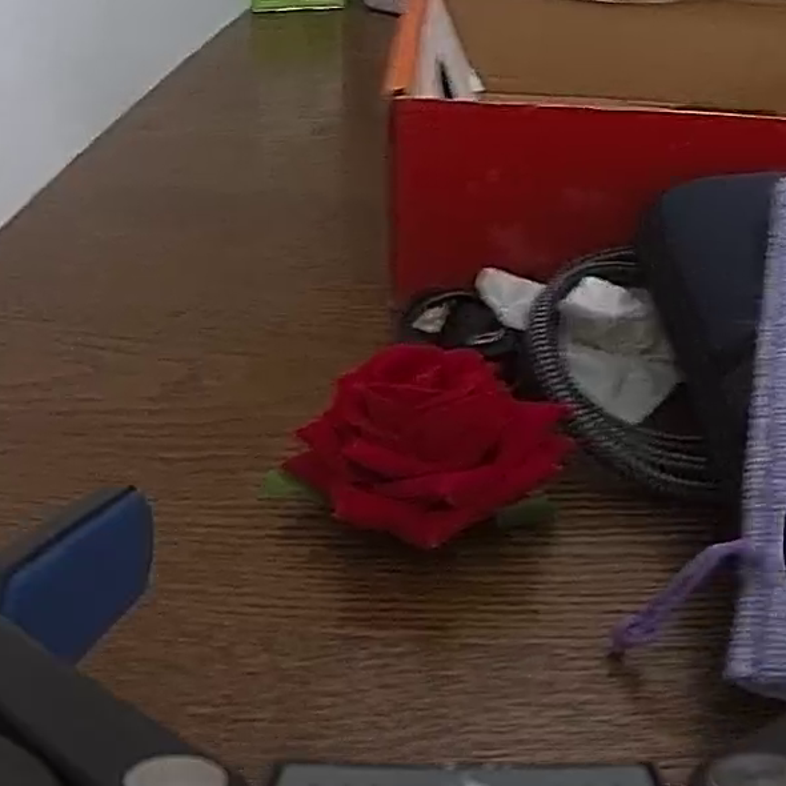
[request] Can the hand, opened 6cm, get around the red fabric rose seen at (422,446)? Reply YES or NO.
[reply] YES.
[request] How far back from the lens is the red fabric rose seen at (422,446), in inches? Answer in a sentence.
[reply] The estimated depth of the red fabric rose seen at (422,446) from the camera is 8.3in.
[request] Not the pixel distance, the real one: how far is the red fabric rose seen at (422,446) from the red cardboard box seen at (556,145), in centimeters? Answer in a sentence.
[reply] The real-world distance between the red fabric rose seen at (422,446) and the red cardboard box seen at (556,145) is approximately 11.3cm.
